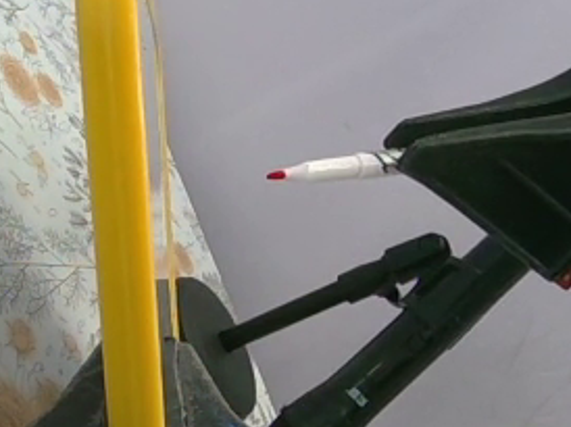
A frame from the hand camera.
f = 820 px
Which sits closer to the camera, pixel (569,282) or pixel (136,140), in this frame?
Pixel (136,140).
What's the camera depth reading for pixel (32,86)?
About 54.7 centimeters.
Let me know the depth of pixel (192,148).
About 82.0 centimeters.
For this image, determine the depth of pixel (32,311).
About 41.4 centimeters.
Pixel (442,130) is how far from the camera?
About 33.2 centimeters.
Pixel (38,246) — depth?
About 45.3 centimeters.
